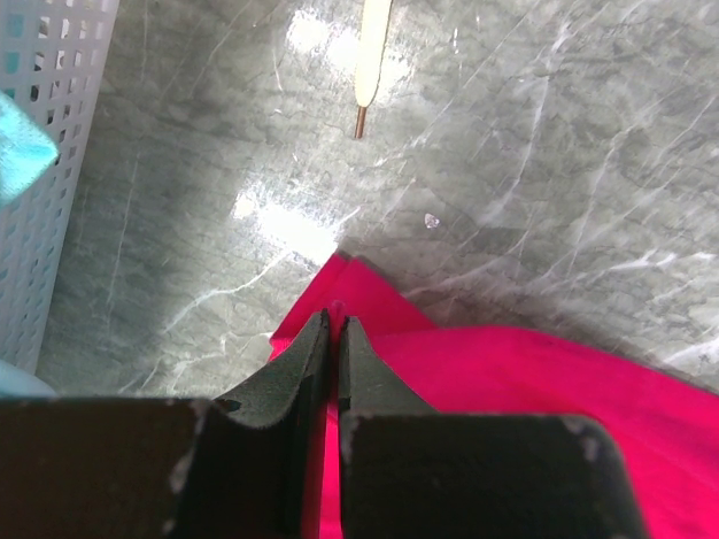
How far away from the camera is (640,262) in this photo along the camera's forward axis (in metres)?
0.20

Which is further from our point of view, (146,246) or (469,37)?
(146,246)

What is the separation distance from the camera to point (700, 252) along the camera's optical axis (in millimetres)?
196

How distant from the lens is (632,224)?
0.643ft

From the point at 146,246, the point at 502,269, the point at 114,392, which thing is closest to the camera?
the point at 502,269

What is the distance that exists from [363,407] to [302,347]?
3.8 centimetres

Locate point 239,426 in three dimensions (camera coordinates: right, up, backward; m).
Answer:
(-0.011, -0.015, -0.042)

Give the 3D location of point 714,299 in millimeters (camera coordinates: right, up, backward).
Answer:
(161, -14, -202)

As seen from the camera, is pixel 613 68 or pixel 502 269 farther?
pixel 502 269

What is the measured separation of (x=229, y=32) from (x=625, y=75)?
163 mm

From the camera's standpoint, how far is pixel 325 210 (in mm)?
212

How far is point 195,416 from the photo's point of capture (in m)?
0.03

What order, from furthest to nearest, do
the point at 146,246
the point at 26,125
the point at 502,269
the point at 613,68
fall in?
the point at 146,246 > the point at 502,269 > the point at 613,68 > the point at 26,125

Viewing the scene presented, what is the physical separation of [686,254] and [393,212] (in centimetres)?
13.0

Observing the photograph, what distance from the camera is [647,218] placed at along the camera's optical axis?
19.4cm

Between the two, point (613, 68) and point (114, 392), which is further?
point (114, 392)

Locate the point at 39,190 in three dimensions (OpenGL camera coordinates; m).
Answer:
(-0.129, 0.032, -0.178)

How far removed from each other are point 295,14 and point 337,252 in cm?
10.4

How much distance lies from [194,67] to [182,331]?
0.14 m

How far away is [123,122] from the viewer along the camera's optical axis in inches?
8.27

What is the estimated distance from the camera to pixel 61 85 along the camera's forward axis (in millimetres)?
162

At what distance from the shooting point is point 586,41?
0.17 m

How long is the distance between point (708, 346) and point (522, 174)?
12.3 cm
